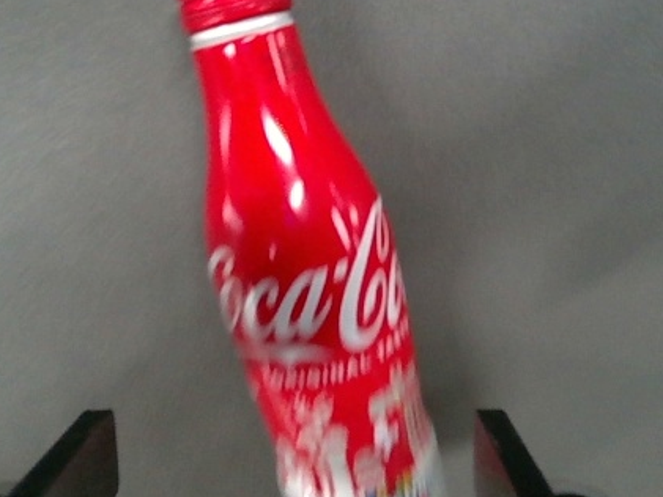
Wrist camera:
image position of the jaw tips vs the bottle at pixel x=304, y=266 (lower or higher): lower
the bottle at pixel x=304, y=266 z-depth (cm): 14.5
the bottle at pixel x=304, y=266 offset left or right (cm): 0.4 right
